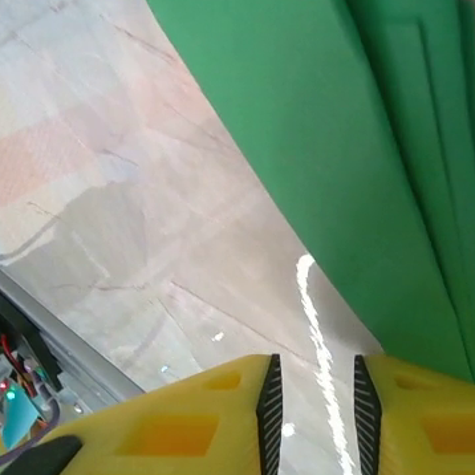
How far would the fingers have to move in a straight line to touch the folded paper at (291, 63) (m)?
0.057

